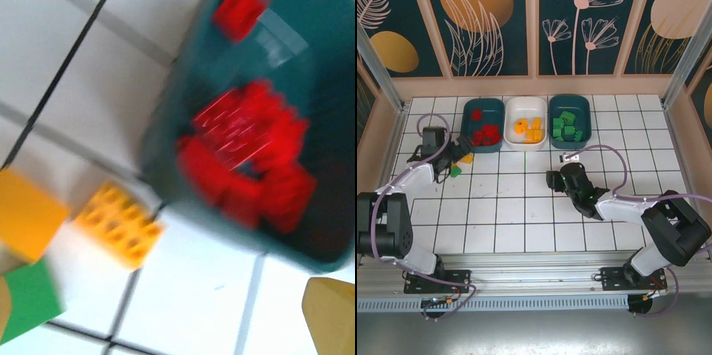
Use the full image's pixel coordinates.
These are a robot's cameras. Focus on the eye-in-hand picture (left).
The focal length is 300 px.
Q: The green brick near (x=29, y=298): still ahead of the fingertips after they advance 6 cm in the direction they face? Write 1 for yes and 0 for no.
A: 0
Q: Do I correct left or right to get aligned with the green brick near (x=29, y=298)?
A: My answer: left.
